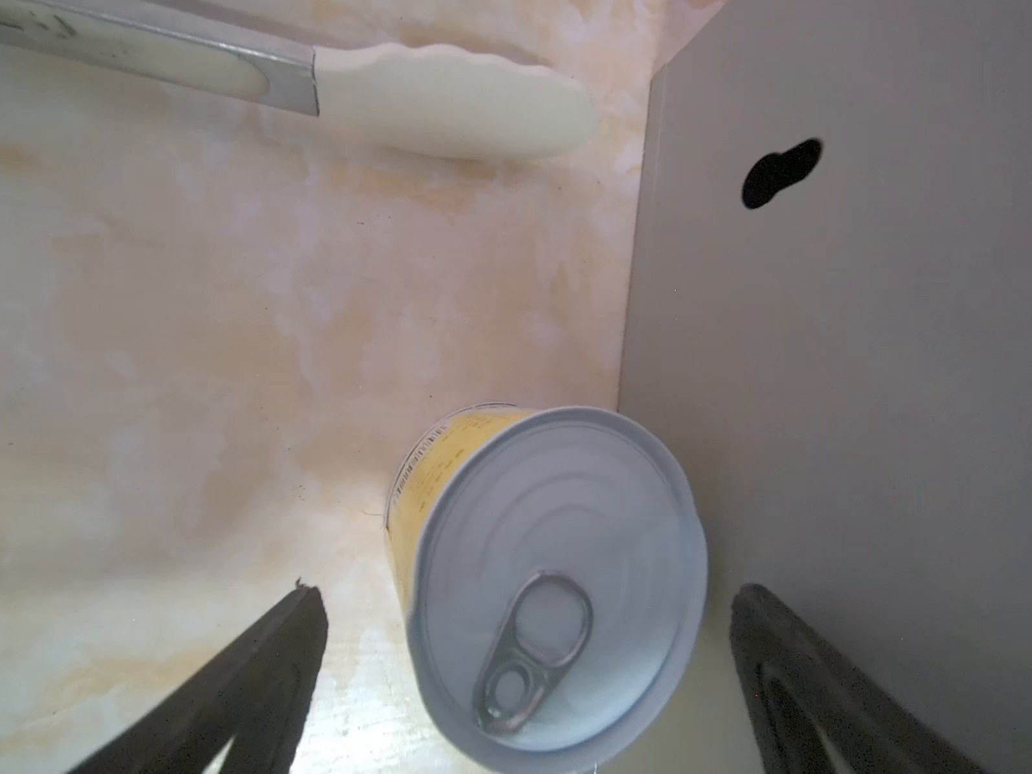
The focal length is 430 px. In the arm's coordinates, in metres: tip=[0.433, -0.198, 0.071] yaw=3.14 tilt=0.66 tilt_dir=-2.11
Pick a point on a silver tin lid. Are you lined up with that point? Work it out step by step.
Silver tin lid: at (570, 501)
Spot straight below the gripper: (518, 615)
Error right in the picture ≈ 0.012 m
Error up in the picture ≈ 0.023 m
Picture right, in the arm's axes = (cos(yaw), sin(yaw)) = (cos(3.14), sin(3.14)) = (-1.000, 0.002)
Picture up, in the arm's axes = (-sin(yaw), cos(yaw)) = (-0.002, -1.000)
Move = error right · picture right + error up · picture up = 0.012 · (-1.000, 0.002) + 0.023 · (-0.002, -1.000) = (-0.012, -0.023) m
Goal = tip + move = (0.433, -0.198) + (-0.012, -0.023) = (0.421, -0.221) m
Length of the move = √((-0.012)² + (-0.023)²) = 0.026 m
Lined up (within 0.02 m)? 0.026 ≥ 0.02, so no
